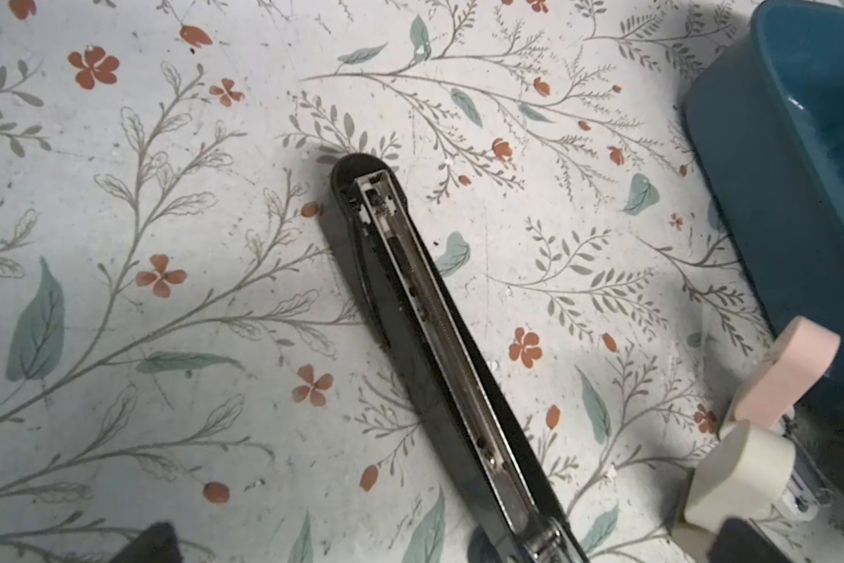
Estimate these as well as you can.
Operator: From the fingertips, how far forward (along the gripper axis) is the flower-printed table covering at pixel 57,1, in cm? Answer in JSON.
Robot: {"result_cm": 15.8}
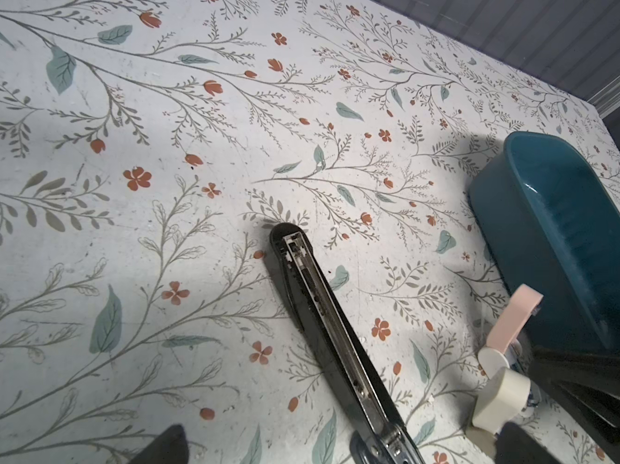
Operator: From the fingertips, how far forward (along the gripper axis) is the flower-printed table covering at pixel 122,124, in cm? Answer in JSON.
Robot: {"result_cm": 17.6}
